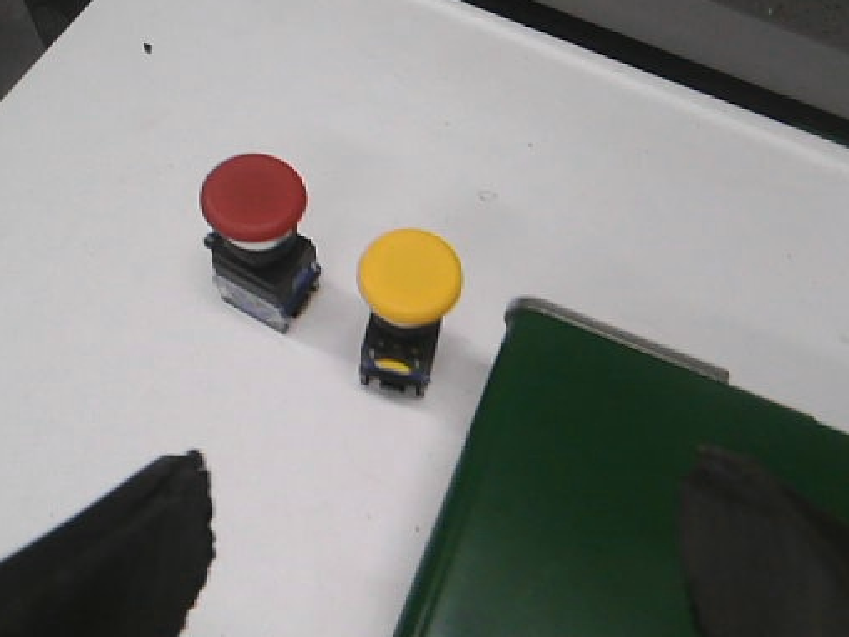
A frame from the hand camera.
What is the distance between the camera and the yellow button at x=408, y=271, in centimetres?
29.5

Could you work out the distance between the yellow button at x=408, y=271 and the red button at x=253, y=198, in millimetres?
64

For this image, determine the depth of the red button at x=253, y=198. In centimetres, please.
30.3

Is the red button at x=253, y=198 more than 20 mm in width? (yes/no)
yes

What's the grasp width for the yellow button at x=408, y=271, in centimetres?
3.7

